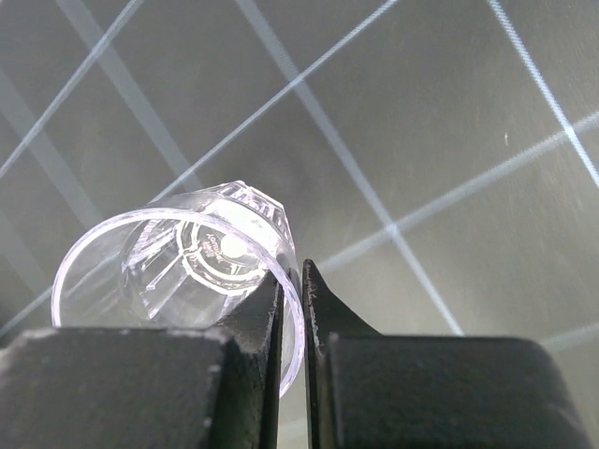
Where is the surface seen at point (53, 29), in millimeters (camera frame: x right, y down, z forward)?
(-182, -144, 267)

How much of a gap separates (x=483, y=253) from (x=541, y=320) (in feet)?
0.174

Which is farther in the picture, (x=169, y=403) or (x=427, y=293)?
(x=427, y=293)

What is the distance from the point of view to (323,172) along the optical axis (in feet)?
0.765

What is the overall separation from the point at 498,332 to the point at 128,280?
0.213 m

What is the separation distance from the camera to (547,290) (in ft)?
0.690

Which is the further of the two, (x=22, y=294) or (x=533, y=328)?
(x=22, y=294)

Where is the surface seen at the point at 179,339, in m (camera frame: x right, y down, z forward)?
(-0.011, 0.011, 0.034)

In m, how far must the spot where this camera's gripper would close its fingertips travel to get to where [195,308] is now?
0.056

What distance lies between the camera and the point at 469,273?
8.73 inches

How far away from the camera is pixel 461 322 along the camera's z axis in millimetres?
232

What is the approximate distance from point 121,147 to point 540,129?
27.7cm

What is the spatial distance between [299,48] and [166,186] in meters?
0.139

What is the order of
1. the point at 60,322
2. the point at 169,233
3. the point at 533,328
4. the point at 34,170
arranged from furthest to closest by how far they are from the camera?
the point at 34,170 → the point at 533,328 → the point at 169,233 → the point at 60,322

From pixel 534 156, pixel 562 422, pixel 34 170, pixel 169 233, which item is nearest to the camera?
pixel 562 422

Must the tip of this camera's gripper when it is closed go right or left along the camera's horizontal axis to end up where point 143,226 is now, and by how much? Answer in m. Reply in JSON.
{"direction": "left", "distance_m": 0.062}

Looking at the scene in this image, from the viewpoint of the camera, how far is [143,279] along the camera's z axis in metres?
0.159

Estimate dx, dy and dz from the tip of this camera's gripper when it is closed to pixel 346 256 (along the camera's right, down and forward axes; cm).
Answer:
(3.3, 0.4, 9.5)

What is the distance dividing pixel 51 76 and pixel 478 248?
33.1cm

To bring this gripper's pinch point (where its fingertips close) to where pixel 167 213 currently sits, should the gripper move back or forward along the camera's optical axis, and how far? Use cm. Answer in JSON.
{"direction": "back", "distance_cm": 2.9}

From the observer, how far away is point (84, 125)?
0.928ft

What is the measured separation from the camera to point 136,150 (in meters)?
0.274

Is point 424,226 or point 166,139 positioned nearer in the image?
point 424,226

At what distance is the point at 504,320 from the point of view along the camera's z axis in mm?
223

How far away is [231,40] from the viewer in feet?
0.749

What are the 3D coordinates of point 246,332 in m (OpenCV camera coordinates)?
(-0.012, 0.023, 0.078)

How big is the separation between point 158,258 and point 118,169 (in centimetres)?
15.5
